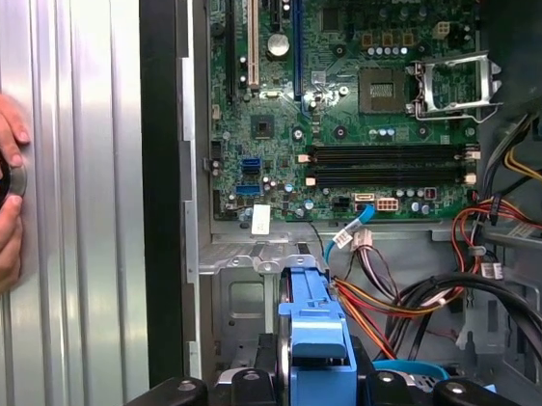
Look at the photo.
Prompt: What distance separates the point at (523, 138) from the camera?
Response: Its depth is about 323 mm.

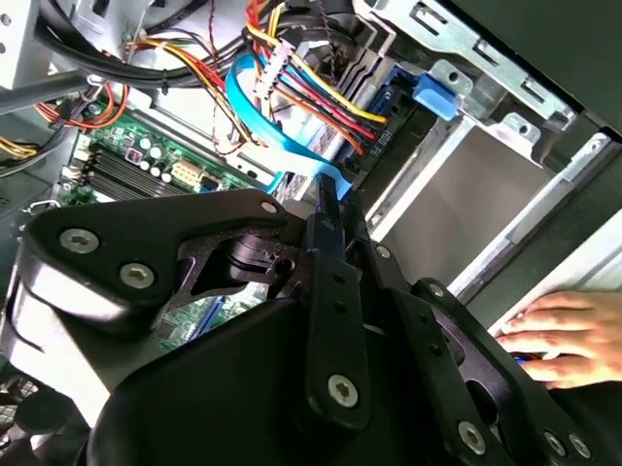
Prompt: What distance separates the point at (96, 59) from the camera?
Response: Its depth is about 204 mm.

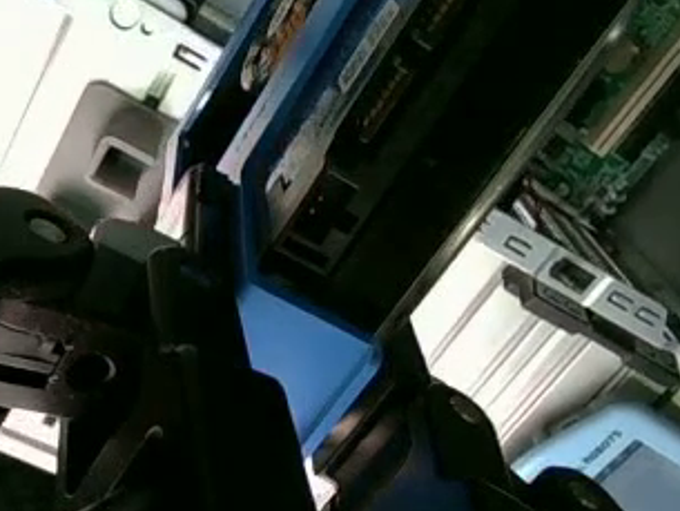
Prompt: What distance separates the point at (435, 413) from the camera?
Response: Its depth is about 126 mm.

